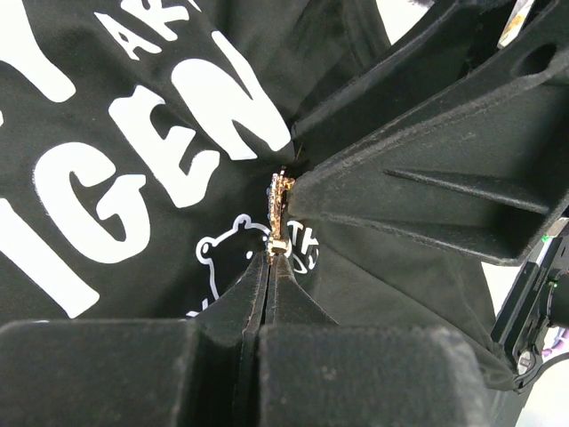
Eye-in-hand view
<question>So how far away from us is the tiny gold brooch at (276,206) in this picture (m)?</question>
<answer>0.132</answer>
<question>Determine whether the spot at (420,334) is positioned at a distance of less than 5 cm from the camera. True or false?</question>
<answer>true</answer>
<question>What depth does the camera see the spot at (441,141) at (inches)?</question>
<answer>4.0</answer>
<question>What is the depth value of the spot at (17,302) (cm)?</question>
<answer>11.3</answer>
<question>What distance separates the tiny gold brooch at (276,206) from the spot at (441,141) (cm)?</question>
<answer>6.1</answer>
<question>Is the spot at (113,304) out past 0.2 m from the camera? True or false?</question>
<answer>false</answer>
